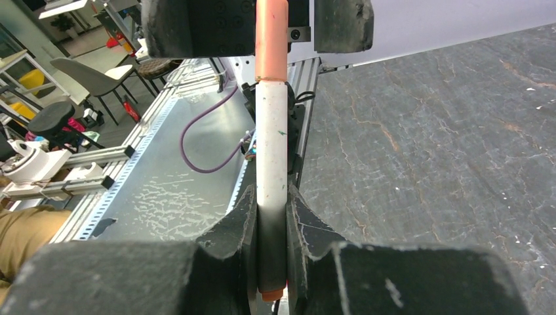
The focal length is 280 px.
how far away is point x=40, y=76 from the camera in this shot roughly 415.7 centimetres
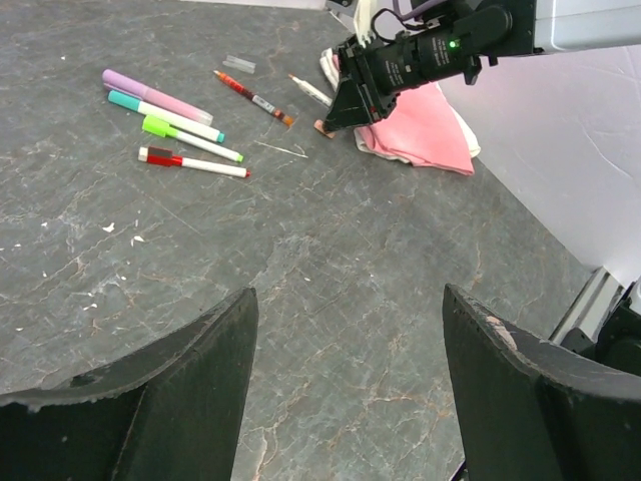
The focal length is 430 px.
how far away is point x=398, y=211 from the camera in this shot roughly 56.6 centimetres
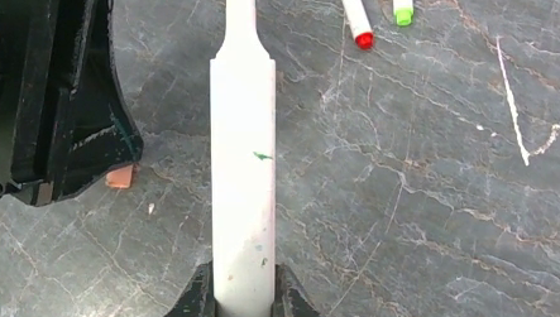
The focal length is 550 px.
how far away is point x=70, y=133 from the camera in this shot roughly 20.6 centimetres
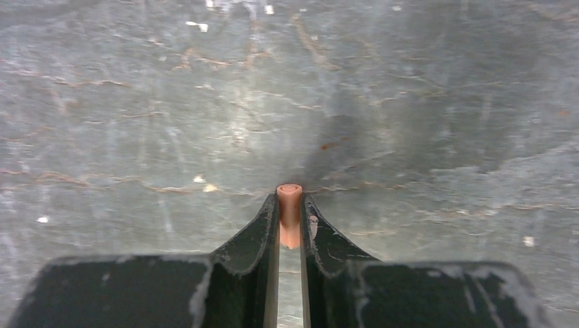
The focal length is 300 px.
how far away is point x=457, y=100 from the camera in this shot roughly 13.0 centimetres
